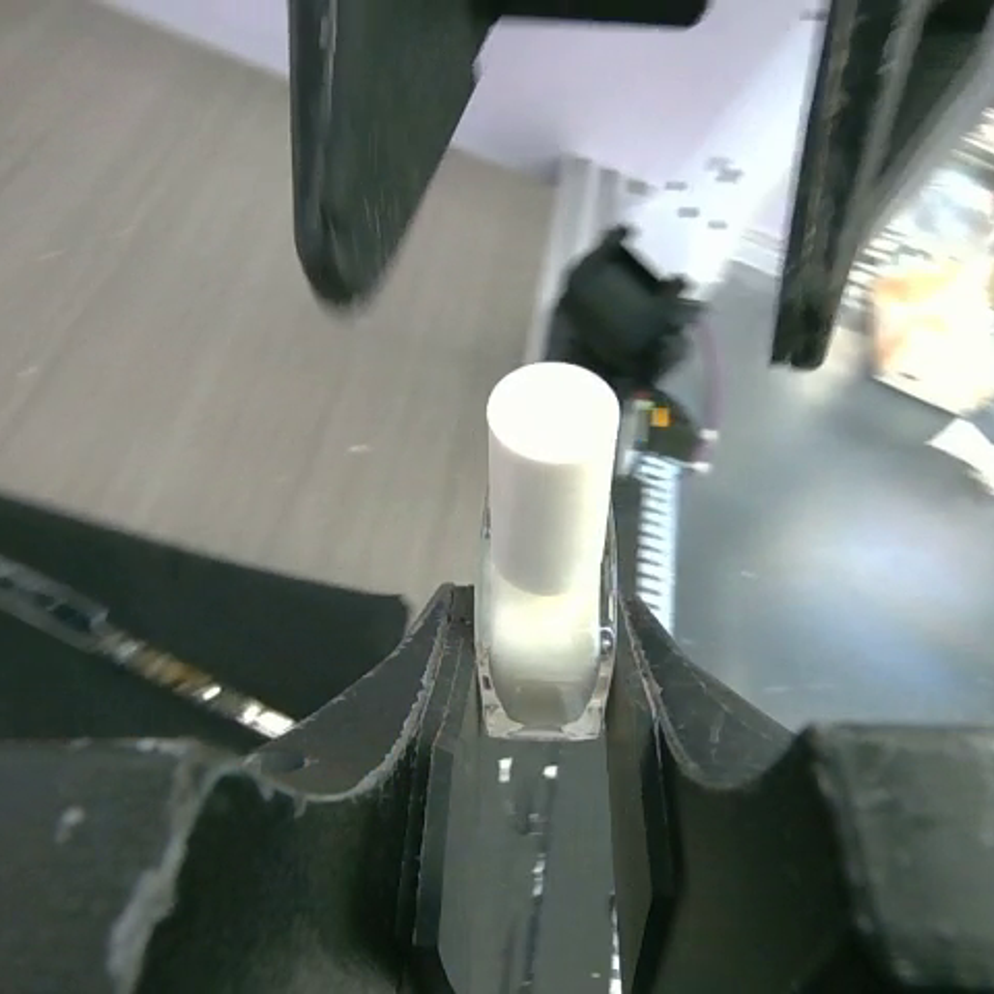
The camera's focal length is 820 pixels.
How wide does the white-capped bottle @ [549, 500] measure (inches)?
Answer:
0.6 inches
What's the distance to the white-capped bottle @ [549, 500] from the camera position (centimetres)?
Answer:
9.7 centimetres
